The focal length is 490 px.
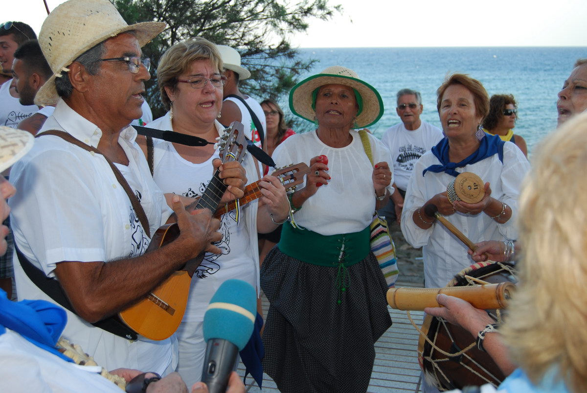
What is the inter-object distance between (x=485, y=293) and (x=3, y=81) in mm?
5073

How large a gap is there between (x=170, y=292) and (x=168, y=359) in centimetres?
33

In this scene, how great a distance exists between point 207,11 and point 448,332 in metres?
6.54

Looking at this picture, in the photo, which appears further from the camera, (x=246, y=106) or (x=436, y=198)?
(x=246, y=106)

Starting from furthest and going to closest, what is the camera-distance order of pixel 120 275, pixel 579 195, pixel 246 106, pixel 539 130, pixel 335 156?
pixel 539 130 > pixel 246 106 > pixel 335 156 > pixel 120 275 > pixel 579 195

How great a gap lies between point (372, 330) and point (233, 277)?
113 cm

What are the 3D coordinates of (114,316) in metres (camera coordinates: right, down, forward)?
(-0.70, 0.47, 1.93)

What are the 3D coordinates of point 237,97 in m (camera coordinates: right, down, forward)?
(-0.48, -0.85, 4.25)

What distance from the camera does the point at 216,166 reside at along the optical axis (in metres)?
2.61

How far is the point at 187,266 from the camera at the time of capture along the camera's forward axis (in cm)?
236

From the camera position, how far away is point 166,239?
2273mm

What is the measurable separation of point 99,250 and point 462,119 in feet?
7.93

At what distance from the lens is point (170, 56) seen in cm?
293

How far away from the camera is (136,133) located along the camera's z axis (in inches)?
94.9

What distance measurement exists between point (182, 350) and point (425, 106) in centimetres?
3960

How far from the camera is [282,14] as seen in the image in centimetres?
762

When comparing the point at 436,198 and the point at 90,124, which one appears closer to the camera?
the point at 90,124

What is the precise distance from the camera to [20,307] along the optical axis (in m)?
1.37

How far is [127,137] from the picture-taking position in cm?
236

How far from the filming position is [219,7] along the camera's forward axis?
7.53 m

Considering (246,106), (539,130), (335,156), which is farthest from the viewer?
(539,130)

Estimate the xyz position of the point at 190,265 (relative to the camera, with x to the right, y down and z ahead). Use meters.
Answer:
(-0.49, 0.33, 2.37)
